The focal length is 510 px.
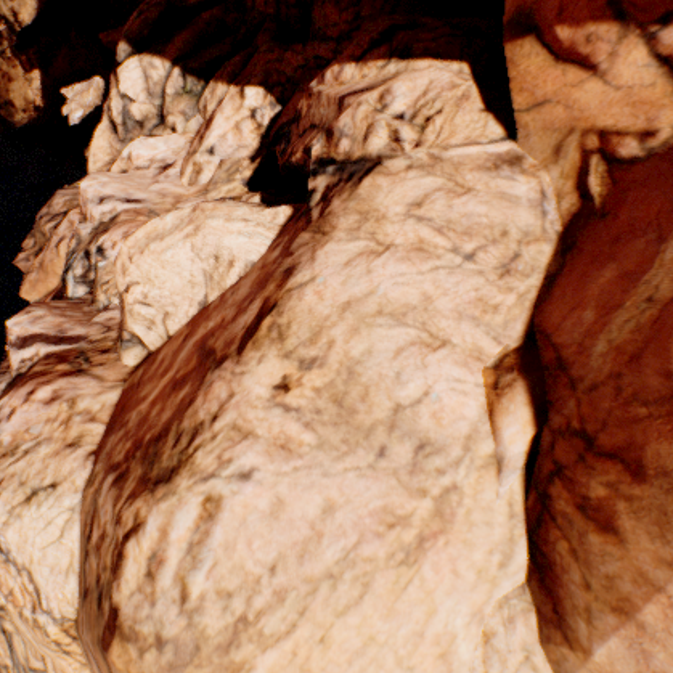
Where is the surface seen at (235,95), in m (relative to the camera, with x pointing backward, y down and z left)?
(-12.32, -6.18, 2.60)

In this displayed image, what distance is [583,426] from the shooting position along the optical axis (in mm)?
4642

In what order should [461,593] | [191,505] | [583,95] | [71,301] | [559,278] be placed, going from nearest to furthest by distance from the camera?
[191,505]
[461,593]
[559,278]
[583,95]
[71,301]

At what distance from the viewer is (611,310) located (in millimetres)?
4898

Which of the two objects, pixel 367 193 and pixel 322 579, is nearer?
pixel 322 579

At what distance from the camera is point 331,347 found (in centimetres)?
526

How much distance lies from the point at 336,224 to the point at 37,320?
6.50m

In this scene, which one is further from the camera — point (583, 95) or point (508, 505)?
point (583, 95)

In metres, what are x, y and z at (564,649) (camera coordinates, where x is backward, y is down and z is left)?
(-4.58, 2.43, -1.77)

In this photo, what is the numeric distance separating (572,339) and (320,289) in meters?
2.49

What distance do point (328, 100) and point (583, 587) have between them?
716cm

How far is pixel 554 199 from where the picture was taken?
20.2ft

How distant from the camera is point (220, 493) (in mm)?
4640

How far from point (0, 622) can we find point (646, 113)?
10474mm

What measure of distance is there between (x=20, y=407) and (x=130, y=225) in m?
4.65

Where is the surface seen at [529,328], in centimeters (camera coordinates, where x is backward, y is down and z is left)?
(-564, -12, -200)

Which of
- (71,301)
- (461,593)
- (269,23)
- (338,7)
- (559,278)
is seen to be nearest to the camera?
(461,593)

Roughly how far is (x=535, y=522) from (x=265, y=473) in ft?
7.95

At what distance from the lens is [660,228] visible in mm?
4970

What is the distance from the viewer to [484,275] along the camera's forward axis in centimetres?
577

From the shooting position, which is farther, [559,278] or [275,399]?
[559,278]

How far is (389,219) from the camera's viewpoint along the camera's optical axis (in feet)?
19.7

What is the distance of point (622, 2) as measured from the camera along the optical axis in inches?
228
